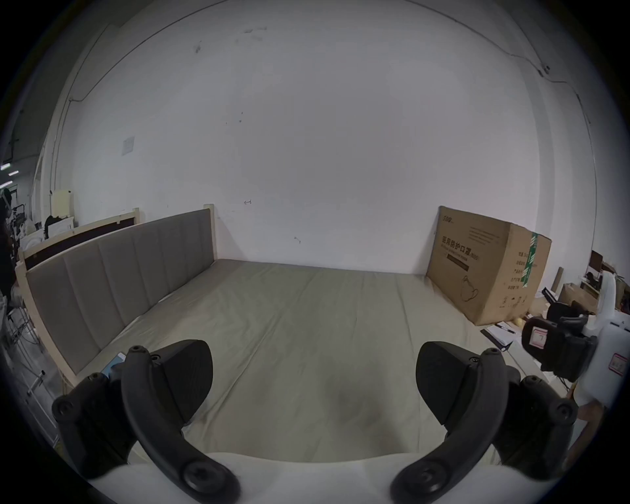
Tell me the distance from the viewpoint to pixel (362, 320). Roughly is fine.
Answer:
69cm
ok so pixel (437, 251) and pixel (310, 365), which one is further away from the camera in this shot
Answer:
Pixel (437, 251)
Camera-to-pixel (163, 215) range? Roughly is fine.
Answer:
115cm
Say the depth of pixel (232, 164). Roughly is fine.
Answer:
103cm
